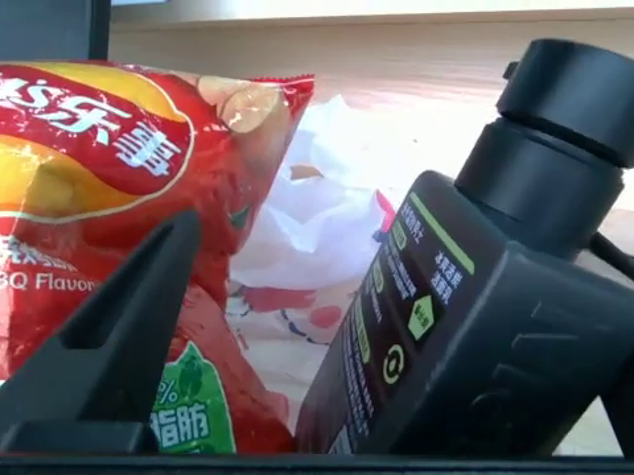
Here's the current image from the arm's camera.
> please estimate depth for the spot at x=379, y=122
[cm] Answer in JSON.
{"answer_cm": 44.5}
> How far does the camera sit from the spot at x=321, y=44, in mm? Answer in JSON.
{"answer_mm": 438}
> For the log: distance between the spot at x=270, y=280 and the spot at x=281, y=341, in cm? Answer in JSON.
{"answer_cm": 4.0}
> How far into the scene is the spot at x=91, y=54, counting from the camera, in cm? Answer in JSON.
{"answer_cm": 28.4}
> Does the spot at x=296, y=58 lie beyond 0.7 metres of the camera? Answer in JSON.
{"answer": false}
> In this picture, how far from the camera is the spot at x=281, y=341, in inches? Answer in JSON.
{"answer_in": 8.3}
